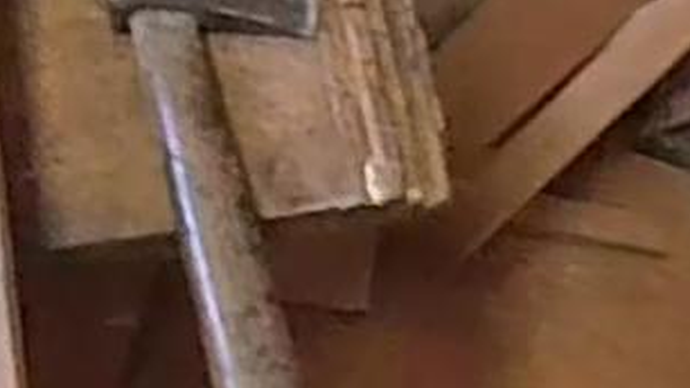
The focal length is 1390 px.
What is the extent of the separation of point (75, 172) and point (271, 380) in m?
0.145

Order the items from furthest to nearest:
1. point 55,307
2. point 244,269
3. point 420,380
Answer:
1. point 420,380
2. point 55,307
3. point 244,269

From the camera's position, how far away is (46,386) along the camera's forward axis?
1249 mm

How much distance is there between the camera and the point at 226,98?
0.684m

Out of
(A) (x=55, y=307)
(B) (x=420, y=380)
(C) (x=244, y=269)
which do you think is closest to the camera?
(C) (x=244, y=269)

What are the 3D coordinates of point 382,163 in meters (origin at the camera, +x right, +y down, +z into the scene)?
(0.018, -0.015, 0.689)

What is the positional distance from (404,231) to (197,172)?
0.701m

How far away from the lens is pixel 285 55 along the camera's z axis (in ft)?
2.285

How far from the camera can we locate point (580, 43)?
4.196ft

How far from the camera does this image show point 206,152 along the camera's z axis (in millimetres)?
657

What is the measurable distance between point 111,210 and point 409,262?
2.317ft

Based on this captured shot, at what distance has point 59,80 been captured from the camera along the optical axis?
0.692 m

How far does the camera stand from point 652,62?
119.2cm

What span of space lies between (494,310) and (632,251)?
6.13 inches

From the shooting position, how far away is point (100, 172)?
0.672 meters

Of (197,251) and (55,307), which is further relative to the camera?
(55,307)

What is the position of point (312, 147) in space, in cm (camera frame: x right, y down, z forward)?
(-1.6, -2.3, 68.9)

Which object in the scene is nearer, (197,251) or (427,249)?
(197,251)

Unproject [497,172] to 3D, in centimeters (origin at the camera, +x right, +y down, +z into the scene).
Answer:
(14.5, -2.1, 134.9)

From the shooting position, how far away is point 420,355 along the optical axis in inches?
54.30

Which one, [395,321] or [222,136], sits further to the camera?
[395,321]

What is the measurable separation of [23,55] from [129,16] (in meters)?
0.063

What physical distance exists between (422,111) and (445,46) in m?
0.616
